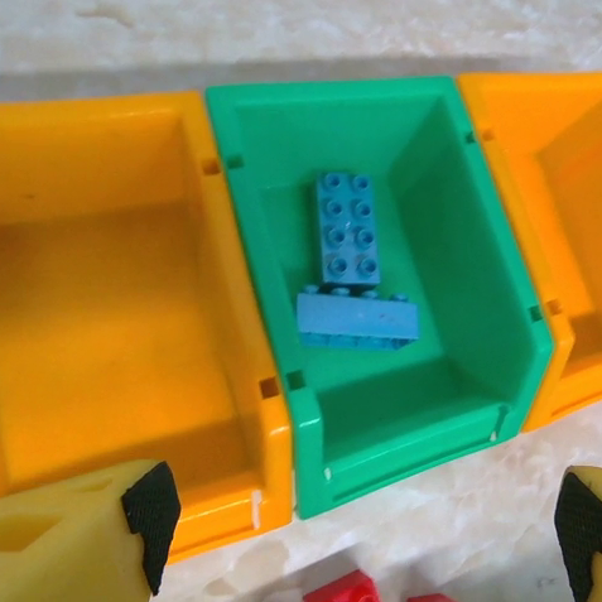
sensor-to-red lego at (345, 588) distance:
22.9 centimeters
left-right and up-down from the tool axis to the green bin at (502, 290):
6.4 centimeters to the right, 2.2 centimeters down
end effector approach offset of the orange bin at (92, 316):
14.0 centimeters
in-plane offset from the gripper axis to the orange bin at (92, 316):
13.0 centimeters to the left, 3.5 centimeters down
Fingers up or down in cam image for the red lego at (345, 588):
down
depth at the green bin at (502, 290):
23.0 centimeters
